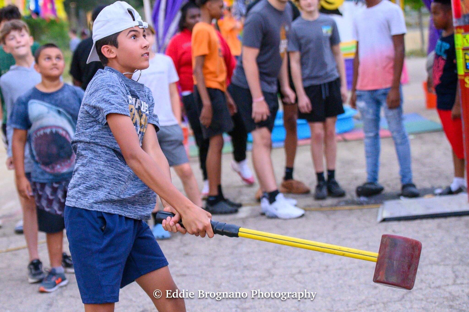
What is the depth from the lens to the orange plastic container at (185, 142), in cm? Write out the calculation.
Opposite edges: (184, 126), (187, 156)
True size across the line of sight ~ 33.8 cm
Size in the image = sqrt((187 - 184)**2 + (156 - 126)**2) = 30 px
Focal length ~ 1020 px
Distance from the camera = focal length * true size / size in the image = 1020 * 33.8 / 30 = 1149.2 cm
